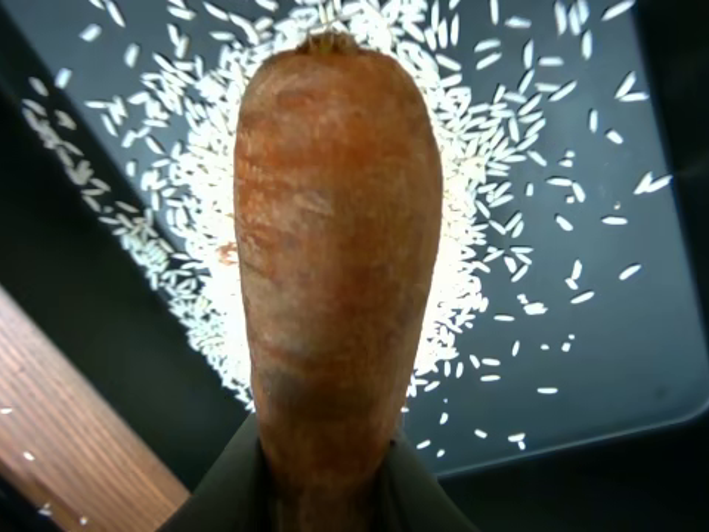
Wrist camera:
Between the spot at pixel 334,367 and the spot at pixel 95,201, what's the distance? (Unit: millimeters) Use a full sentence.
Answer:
The spot at pixel 95,201 lies at a distance from the spot at pixel 334,367 of about 133 millimeters.
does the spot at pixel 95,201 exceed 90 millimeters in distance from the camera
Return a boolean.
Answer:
True
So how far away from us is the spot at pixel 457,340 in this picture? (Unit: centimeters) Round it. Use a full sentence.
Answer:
The spot at pixel 457,340 is at a depth of 17 centimeters.
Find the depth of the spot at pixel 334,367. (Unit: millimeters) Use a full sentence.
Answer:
The distance between the lens and the spot at pixel 334,367 is 61 millimeters.
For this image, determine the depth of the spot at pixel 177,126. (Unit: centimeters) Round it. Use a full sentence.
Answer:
The distance between the lens and the spot at pixel 177,126 is 14 centimeters.
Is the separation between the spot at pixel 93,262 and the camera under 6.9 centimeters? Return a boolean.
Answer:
False
